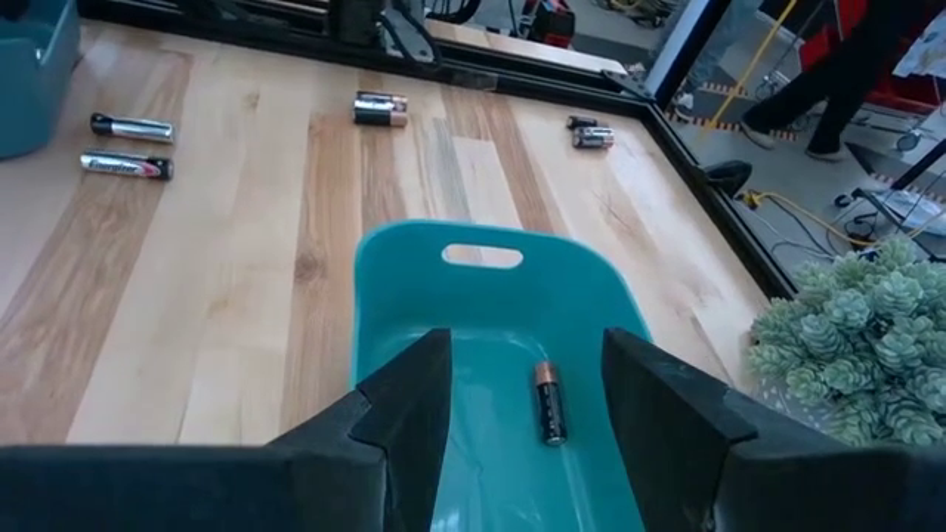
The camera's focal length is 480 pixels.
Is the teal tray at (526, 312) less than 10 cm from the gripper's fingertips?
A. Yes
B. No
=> B. No
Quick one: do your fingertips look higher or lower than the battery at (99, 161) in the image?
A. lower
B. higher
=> A. lower
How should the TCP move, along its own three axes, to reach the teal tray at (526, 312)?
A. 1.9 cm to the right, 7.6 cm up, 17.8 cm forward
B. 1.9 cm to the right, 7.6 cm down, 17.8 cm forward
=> B. 1.9 cm to the right, 7.6 cm down, 17.8 cm forward
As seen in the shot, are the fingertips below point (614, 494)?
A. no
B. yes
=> A. no
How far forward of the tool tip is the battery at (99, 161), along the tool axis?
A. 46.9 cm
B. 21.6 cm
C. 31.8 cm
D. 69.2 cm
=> B. 21.6 cm
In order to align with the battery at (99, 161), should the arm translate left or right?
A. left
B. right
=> A. left
